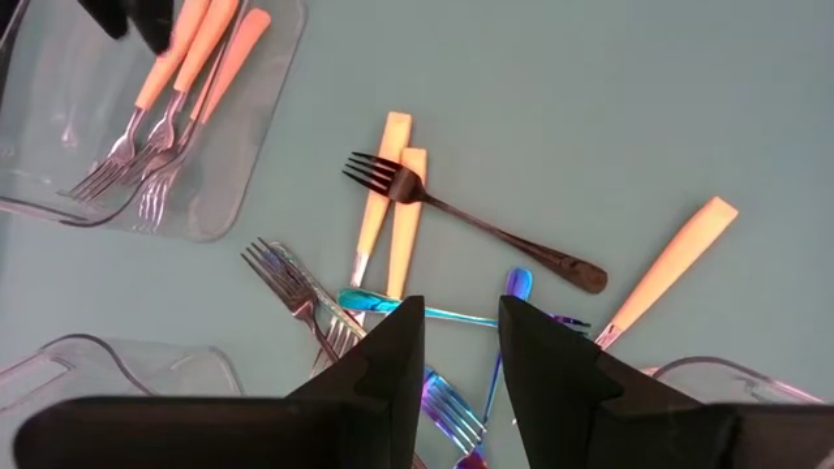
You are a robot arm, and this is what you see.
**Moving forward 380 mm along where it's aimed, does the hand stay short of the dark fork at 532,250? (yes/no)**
no

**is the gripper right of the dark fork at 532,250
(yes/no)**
no

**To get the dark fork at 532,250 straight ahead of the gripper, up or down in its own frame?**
down

